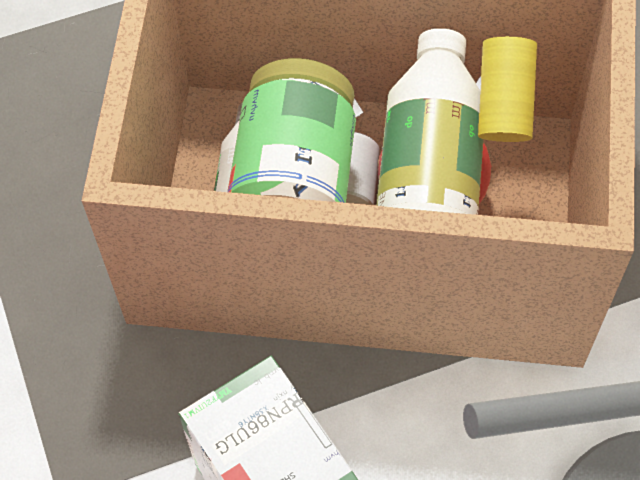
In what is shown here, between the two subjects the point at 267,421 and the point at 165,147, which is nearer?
the point at 267,421

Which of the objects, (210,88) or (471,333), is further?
(210,88)

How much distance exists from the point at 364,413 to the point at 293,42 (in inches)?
9.93

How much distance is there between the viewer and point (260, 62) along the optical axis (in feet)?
3.057

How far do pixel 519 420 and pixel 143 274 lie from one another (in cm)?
35.2

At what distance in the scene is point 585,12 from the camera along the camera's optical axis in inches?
33.15

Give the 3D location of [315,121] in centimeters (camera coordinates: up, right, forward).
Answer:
(7.0, -0.3, 79.4)

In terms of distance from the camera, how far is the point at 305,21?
2.898ft

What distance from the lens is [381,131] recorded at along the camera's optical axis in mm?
950

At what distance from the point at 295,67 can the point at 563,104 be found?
222mm

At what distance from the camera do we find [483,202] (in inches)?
36.34

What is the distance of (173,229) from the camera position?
75.7cm

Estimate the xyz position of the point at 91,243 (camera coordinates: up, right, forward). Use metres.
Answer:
(-0.002, -0.156, 0.917)

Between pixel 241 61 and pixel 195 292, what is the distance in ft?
0.616

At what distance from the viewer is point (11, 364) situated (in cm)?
88.0

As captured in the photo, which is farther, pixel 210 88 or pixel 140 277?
pixel 210 88

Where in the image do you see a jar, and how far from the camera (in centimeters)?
(295, 133), 78.7 centimeters

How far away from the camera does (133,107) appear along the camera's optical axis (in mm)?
786
